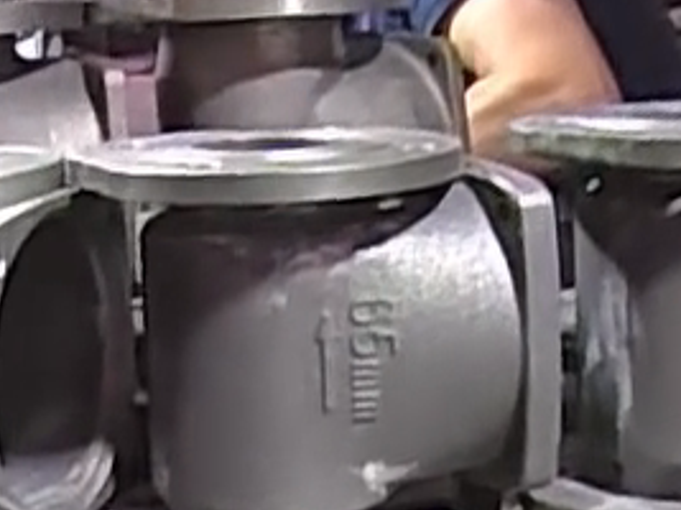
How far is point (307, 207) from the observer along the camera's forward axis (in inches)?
24.74

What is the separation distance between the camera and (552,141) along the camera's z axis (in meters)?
0.722

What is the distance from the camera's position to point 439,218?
68.2 centimetres

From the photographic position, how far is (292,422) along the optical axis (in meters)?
0.659

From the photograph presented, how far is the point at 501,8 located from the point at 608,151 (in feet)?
1.813

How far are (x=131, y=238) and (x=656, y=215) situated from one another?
25.5 centimetres

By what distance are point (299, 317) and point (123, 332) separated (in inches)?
4.33

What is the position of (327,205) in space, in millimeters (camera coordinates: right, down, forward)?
(-5, -21, 640)

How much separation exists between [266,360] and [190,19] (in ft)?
0.801

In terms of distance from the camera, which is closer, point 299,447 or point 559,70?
point 299,447

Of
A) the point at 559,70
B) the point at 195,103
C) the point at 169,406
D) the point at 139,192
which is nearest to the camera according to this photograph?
the point at 139,192

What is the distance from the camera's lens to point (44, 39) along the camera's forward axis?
0.826 m

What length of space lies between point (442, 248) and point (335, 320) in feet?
0.199

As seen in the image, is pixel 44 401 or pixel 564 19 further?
pixel 564 19

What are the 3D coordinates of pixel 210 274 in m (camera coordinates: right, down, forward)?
(-0.056, 0.008, 0.659)

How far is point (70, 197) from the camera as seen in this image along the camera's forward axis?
2.185 ft

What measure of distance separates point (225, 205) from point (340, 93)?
0.901 ft

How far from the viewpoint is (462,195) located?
0.686 m

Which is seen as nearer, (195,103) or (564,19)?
(195,103)

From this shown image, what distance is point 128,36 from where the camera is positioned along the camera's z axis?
0.841m

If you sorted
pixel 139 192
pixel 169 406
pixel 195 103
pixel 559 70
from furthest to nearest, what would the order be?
1. pixel 559 70
2. pixel 195 103
3. pixel 169 406
4. pixel 139 192

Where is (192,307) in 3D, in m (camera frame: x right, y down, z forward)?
(-0.065, 0.023, 0.671)

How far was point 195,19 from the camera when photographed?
0.817m
